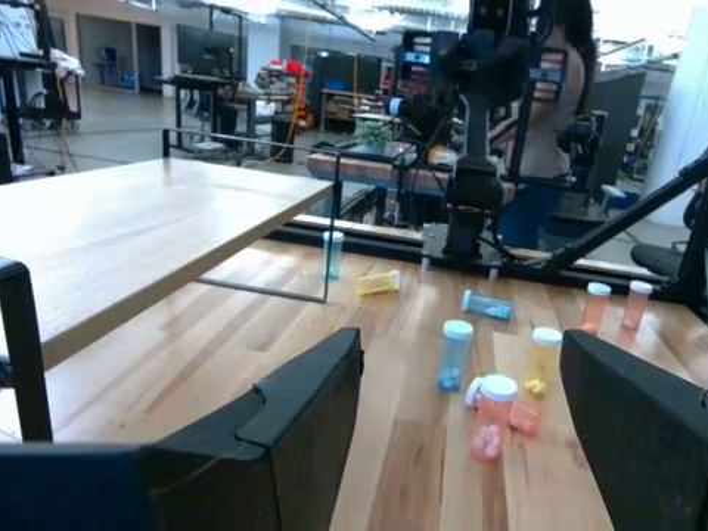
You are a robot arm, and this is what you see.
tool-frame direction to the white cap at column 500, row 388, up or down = down
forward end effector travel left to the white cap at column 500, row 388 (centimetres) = 19.7
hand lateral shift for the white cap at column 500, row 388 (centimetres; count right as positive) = 4.2
